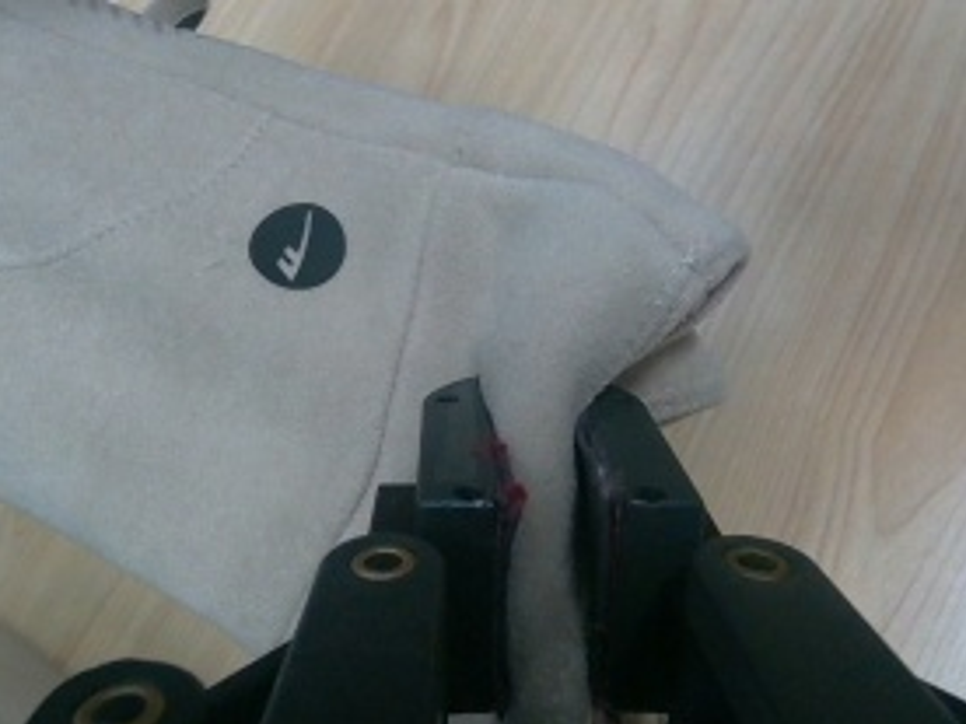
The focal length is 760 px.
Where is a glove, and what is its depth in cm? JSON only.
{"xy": [141, 253], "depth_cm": 14.8}
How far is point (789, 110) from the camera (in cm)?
24.3
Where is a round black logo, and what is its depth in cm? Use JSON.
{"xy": [299, 243], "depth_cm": 13.8}
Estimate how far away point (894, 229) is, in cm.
21.7
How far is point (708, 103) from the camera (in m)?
0.255
